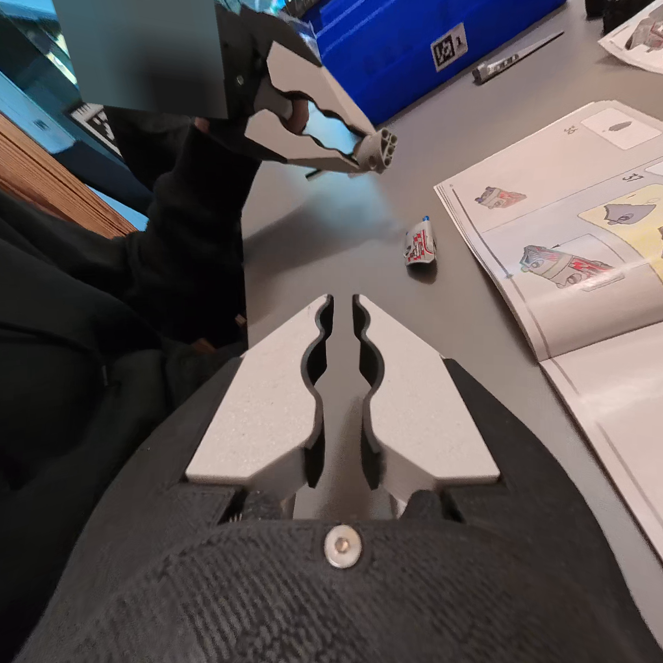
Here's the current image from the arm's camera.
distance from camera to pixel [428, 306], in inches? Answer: roughly 7.9 inches
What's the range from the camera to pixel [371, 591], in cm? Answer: roughly 4.5 centimeters
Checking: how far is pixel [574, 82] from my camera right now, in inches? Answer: roughly 10.0 inches
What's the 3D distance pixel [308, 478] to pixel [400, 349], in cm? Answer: roughly 4.5 centimeters
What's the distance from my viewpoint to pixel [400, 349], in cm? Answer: roughly 9.7 centimeters
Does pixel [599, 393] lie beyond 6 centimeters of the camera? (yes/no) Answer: yes
